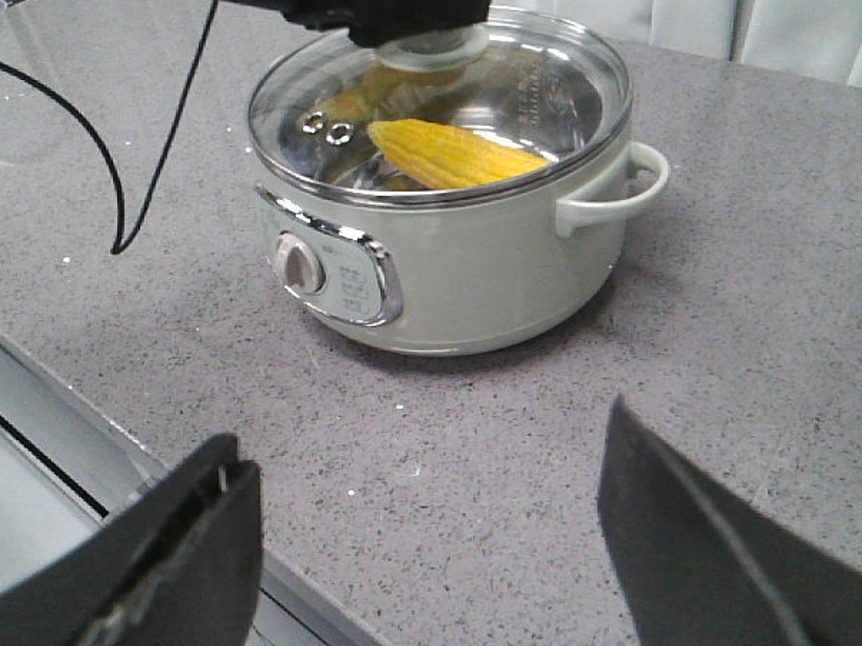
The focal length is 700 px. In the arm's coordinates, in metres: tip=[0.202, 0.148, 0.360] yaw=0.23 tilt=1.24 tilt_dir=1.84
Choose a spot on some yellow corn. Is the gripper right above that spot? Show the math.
Yellow corn: at (452, 152)
Spot straight below the gripper: below the image
Offset right in the image: about 0.007 m
Offset up in the image: about 0.352 m
Image right, in the arm's axes = (cos(yaw), sin(yaw)) = (cos(0.23), sin(0.23)) = (0.974, 0.228)
Image up, in the arm's axes = (-sin(yaw), cos(yaw)) = (-0.228, 0.974)
Move = offset right * image right + offset up * image up = 0.007 * (0.974, 0.228) + 0.352 * (-0.228, 0.974) = (-0.073, 0.344) m
New position = tip + move = (0.202, 0.148) + (-0.073, 0.344) = (0.129, 0.492) m
Distance to move = sqrt((-0.073)^2 + 0.344^2) = 0.352 m
Lined up (within 0.02 m)? 0.352 >= 0.02, so no
